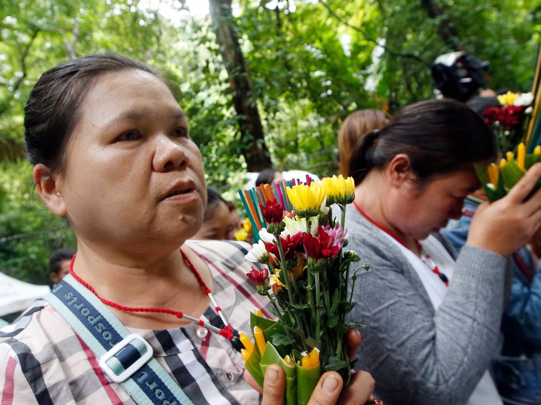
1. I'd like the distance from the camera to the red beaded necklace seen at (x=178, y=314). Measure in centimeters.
58.6 centimeters
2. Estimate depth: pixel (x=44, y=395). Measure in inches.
18.6 inches
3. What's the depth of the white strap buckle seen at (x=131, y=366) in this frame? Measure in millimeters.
516 millimeters
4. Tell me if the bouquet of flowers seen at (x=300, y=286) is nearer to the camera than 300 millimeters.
no
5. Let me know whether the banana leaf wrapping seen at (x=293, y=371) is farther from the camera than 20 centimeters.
yes
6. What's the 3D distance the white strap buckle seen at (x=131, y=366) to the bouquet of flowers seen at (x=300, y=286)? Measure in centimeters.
21.2 centimeters
